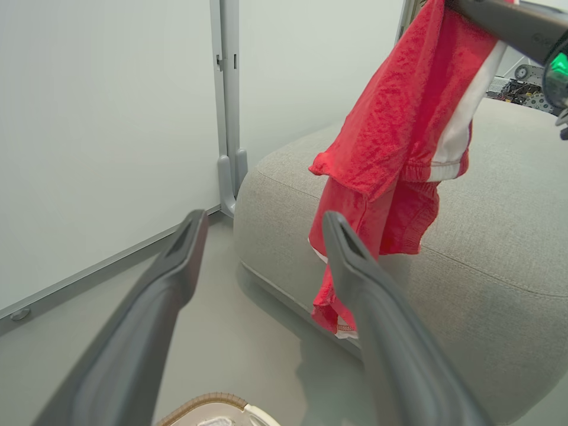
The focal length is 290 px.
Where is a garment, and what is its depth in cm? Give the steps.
Location: (396, 151)
Edges: (352, 110), (461, 174)
Span in the image = sqrt((461 - 352)^2 + (174 - 110)^2) = 126 px
Real span ≈ 10.3 cm
Depth = focal length * real span / span in the image = 290 * 10.3 / 126 = 23.7 cm
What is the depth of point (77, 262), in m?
0.64
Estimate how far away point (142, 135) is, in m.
0.64
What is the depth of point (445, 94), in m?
0.21
